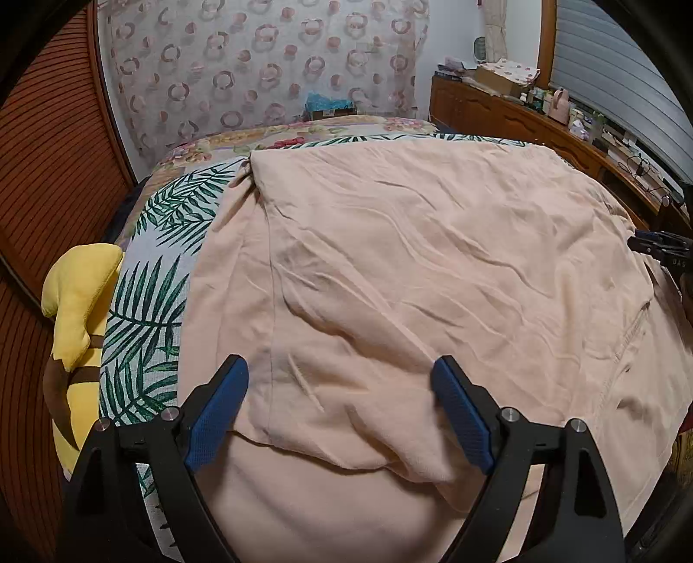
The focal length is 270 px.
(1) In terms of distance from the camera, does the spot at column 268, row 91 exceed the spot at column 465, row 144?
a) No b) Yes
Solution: b) Yes
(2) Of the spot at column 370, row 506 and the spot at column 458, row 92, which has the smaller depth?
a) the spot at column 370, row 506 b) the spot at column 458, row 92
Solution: a) the spot at column 370, row 506
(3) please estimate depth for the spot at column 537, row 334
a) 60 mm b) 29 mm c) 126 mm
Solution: c) 126 mm
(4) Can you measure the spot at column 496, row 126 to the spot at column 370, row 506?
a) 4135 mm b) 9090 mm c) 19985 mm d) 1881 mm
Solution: d) 1881 mm
